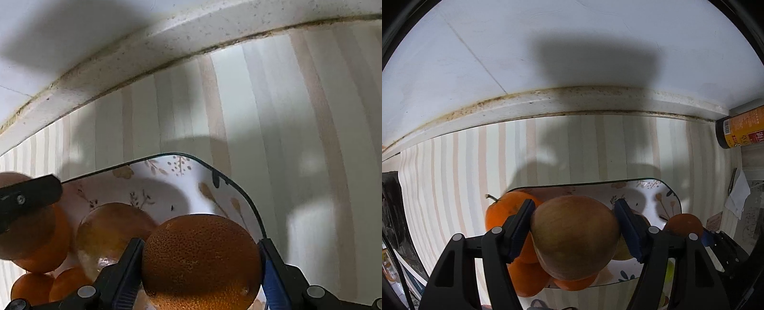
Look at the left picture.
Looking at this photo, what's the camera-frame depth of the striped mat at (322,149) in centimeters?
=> around 16.0 cm
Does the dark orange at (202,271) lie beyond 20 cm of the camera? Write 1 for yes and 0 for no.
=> 0
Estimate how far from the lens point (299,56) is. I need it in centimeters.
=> around 17.9 cm
